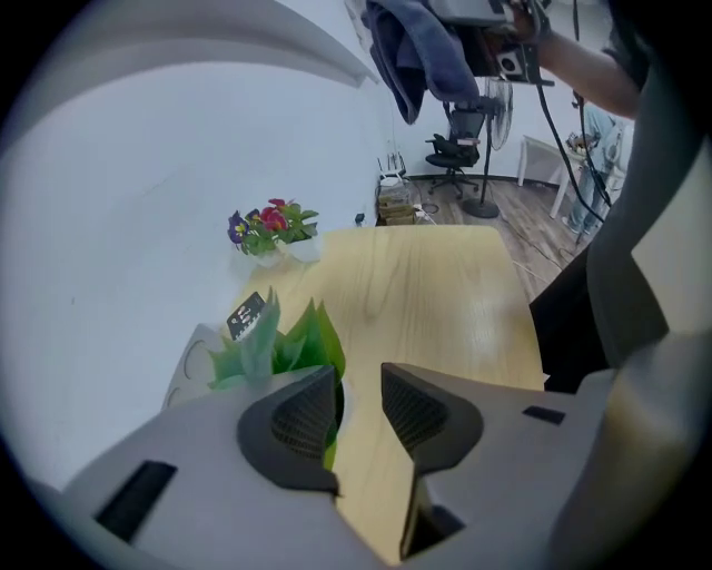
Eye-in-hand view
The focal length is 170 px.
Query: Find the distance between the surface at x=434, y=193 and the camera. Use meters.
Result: 1.881 meters
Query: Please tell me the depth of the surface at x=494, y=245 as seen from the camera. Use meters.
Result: 0.292 meters
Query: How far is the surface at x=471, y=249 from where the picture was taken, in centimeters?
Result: 30.0 centimeters
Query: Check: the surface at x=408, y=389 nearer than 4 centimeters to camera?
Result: No
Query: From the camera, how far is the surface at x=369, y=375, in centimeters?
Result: 21.6 centimeters
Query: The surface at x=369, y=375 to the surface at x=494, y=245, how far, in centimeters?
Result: 35.3 centimeters
